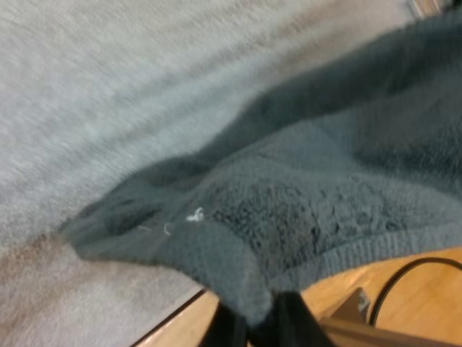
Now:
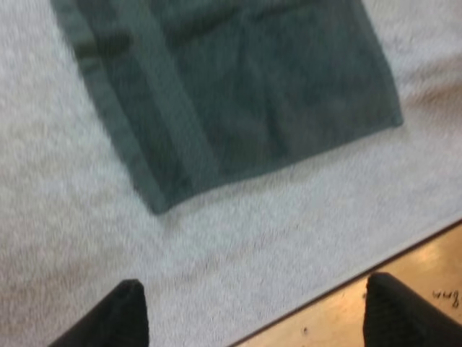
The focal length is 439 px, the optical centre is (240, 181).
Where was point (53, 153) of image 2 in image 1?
out of view
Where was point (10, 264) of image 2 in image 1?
out of view
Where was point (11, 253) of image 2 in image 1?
out of view
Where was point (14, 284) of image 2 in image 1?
out of view
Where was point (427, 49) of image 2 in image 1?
out of view
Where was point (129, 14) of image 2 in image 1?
out of view
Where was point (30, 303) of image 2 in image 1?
out of view
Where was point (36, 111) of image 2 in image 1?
out of view
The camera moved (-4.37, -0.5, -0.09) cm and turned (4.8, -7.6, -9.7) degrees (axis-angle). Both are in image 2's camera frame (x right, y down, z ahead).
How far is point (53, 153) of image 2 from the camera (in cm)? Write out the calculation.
Match in image 1: out of view, so can't triangulate
Estimated depth ≈ 32.6 cm
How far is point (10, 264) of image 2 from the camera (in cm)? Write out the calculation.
Match in image 1: out of view, so can't triangulate
Estimated depth ≈ 30.7 cm
